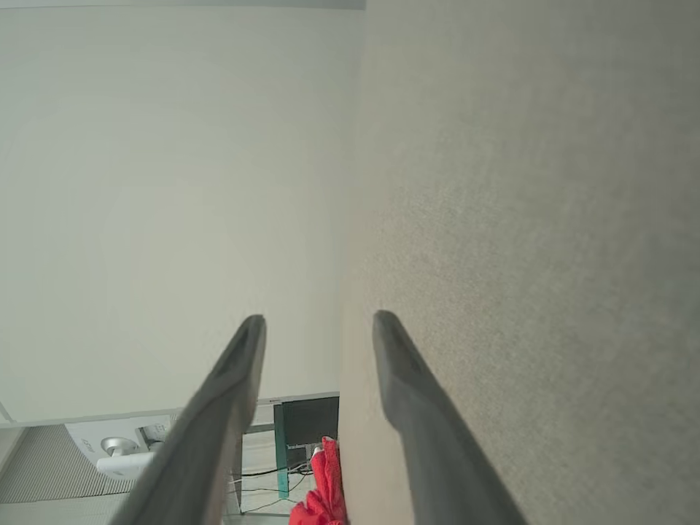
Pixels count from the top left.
Please estimate how far the spot at (232, 214) lies from the spot at (603, 443). Give it in millimetres.

688 mm

Give me the direct distance from the spot at (323, 473) to the spot at (391, 288). Give it in millimetres.

449 mm

How far back from the lens is the spot at (323, 473)? Give it in millimetres.

588 mm

Let me know the depth of the spot at (603, 443). Give it in millimetres.

123 mm

Depth-wise, how much farther is the spot at (391, 288) than the spot at (502, 52)? Give it in millimetres.

138 mm

Which is the more faraway one, the spot at (82, 416) or the spot at (673, 482)?

The spot at (82, 416)

what is distance of the spot at (232, 214) to the camera
Give it in millimetres.

711 mm

